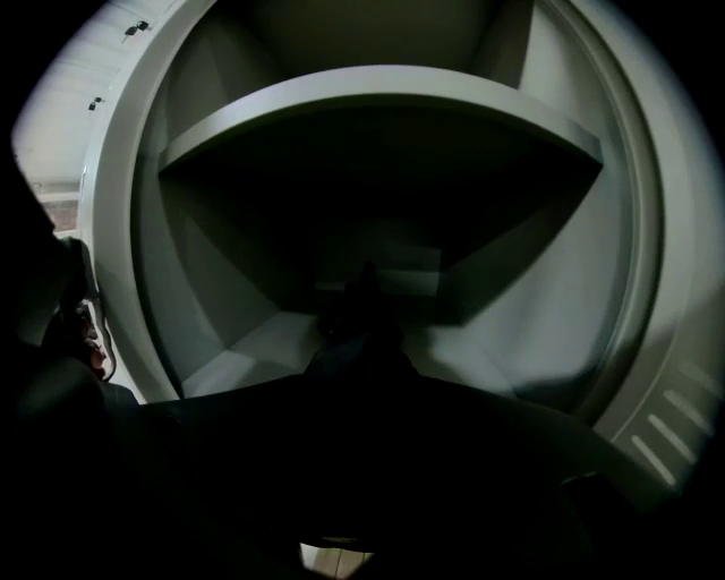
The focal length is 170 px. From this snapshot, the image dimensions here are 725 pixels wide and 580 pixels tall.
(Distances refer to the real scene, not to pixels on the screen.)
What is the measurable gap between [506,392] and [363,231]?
40.0 centimetres

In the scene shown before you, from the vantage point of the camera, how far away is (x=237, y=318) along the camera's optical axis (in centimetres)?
19.2

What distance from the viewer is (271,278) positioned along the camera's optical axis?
0.265 meters

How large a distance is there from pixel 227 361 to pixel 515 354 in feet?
0.986

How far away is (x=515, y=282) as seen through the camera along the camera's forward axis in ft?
0.460

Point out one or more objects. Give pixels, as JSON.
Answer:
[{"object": "shelf", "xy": [374, 97]}, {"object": "black umbrella", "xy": [363, 313]}]

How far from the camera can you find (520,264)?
13.3 centimetres

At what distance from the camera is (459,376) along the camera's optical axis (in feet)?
0.497

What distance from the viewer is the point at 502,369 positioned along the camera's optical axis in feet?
0.467

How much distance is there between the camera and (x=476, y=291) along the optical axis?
224mm

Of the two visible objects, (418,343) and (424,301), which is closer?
(418,343)

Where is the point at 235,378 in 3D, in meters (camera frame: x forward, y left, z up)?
(0.130, 0.123, -0.087)

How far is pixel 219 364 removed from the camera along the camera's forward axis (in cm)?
14.5

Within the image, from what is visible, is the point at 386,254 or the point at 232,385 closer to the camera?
the point at 232,385

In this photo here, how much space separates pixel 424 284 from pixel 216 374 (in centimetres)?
42.8

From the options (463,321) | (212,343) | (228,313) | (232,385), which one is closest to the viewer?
(232,385)

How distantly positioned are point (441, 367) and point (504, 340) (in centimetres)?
7.6

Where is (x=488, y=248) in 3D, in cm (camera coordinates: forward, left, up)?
(19.3, -16.6, 5.2)
